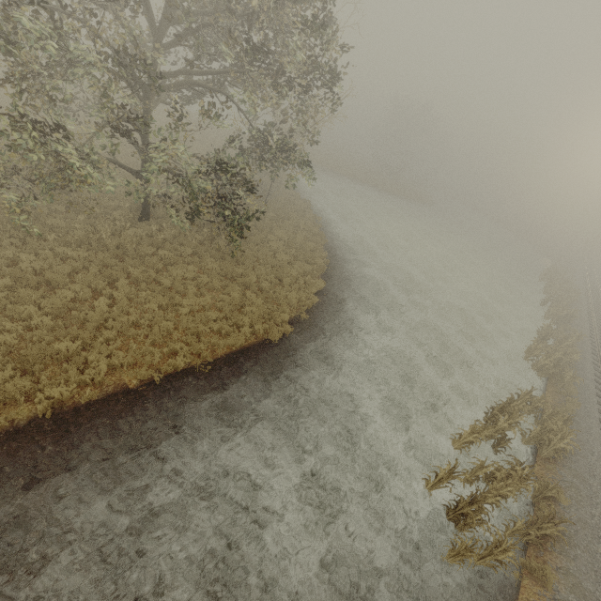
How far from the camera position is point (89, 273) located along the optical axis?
1109 centimetres

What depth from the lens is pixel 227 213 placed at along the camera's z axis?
12.2 m

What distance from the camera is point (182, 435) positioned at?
8.55 meters

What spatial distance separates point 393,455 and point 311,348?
16.7ft

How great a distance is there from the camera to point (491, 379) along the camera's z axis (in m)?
16.7

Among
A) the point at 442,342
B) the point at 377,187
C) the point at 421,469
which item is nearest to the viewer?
the point at 421,469

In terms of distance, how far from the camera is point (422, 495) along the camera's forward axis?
32.3 feet

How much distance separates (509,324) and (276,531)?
23.9 m

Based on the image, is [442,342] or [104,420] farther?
[442,342]

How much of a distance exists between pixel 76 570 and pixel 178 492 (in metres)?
2.17

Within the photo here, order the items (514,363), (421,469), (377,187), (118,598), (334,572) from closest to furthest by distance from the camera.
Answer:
(118,598), (334,572), (421,469), (514,363), (377,187)

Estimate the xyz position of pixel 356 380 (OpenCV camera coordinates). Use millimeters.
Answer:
(2374, 3411, 12766)

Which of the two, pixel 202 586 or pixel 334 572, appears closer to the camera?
pixel 202 586

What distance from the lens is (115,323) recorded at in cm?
1007

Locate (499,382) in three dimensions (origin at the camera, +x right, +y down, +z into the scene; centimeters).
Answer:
(1108, 458, 1677)

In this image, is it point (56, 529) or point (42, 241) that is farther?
point (42, 241)

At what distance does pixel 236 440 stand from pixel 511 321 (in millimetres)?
24662

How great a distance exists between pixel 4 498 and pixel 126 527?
254 centimetres

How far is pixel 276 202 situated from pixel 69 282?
54.7 feet

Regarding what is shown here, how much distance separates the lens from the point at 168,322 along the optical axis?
35.4ft

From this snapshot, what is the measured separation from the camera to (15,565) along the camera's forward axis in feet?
18.7
